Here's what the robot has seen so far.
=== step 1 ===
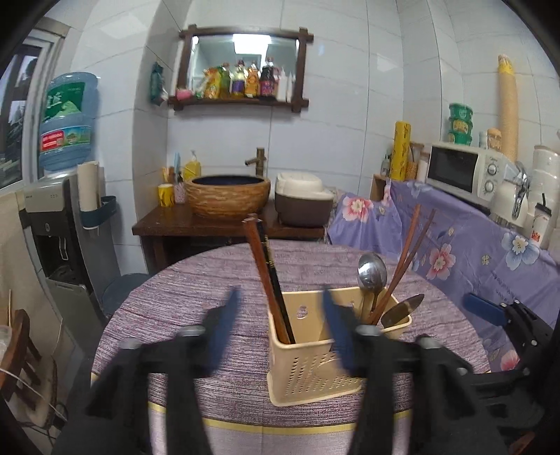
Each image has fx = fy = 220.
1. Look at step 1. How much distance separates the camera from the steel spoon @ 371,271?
0.227 metres
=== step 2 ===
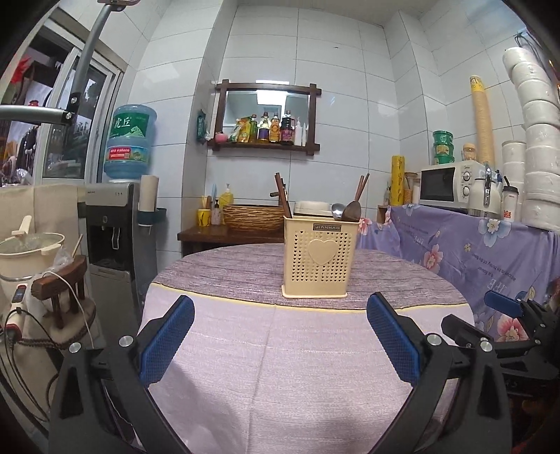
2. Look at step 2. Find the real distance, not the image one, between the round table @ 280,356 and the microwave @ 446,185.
1.170 metres
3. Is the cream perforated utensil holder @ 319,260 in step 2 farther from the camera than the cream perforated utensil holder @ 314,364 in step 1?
yep
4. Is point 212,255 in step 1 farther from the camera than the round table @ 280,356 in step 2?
yep
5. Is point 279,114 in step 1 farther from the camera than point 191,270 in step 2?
yep
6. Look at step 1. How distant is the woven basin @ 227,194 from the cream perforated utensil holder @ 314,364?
0.690 metres
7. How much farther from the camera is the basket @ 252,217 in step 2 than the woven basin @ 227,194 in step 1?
0.283 metres
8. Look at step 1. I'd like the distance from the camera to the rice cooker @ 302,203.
0.766 metres
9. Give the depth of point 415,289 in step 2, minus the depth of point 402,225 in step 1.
-0.545 metres
